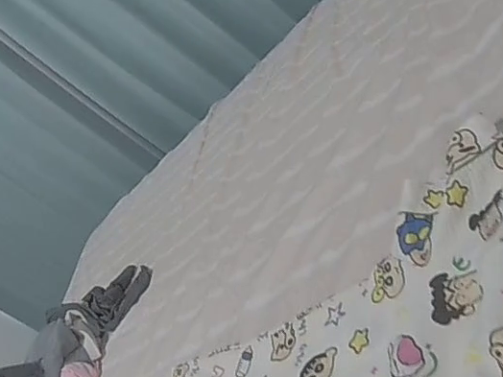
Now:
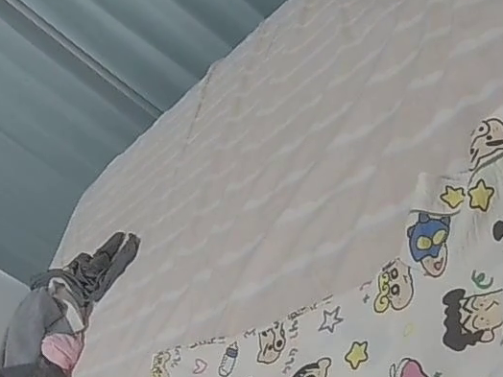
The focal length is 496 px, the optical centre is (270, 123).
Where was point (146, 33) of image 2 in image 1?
[147, 77]
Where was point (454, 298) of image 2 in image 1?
[439, 281]
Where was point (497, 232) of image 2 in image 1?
[472, 223]
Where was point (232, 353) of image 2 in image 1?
[247, 356]
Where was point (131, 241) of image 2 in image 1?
[144, 272]
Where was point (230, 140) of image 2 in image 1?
[234, 172]
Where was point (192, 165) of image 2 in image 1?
[199, 198]
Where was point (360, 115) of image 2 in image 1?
[352, 139]
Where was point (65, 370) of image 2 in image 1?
out of view
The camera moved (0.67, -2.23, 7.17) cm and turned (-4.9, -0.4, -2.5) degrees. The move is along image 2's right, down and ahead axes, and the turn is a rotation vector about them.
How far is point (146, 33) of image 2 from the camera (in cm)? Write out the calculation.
In image 1: (147, 77)
Lens distortion: small
Without the rotation = (147, 77) rotated by (4.9, 0.4, 2.5) degrees = (152, 29)
Shift in x = 152 − 146 = 6 px, too small to triangulate
Depth ≈ 170.0 cm
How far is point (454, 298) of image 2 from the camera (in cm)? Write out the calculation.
In image 1: (439, 281)
Lens distortion: too large to triangulate
Depth ≈ 34.4 cm
